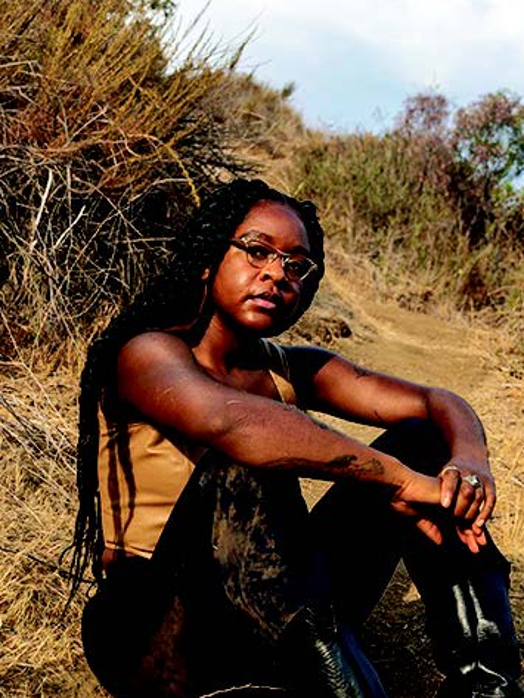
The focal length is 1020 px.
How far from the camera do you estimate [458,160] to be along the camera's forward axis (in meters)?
9.26

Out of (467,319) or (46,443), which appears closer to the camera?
(46,443)

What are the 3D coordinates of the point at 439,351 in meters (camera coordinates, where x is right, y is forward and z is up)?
(1.20, 6.87, -0.02)

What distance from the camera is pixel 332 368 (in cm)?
297

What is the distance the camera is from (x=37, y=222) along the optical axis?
458 centimetres

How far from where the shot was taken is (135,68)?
5.13 m

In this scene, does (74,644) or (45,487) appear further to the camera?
(45,487)

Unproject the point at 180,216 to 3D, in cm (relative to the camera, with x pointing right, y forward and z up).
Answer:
(-43, 550, 71)

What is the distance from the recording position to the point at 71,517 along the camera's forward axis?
3.39 meters

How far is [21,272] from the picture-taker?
4.80m

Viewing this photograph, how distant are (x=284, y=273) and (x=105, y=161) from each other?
8.98ft

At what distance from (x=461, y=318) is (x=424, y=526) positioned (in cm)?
557

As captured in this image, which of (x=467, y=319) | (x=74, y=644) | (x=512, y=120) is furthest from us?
(x=512, y=120)

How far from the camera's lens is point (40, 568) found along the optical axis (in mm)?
3045

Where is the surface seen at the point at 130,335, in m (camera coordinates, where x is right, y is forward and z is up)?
(-0.32, 2.53, 0.03)

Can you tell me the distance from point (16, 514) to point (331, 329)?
3398 mm

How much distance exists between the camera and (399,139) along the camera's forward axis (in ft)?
31.6

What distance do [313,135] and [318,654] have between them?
1010 cm

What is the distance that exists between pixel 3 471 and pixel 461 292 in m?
5.48

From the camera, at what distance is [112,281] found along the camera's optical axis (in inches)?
202

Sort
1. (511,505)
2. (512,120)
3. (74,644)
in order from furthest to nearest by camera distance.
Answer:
(512,120), (511,505), (74,644)

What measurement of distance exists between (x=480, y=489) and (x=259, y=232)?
84cm

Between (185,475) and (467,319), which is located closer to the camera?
(185,475)
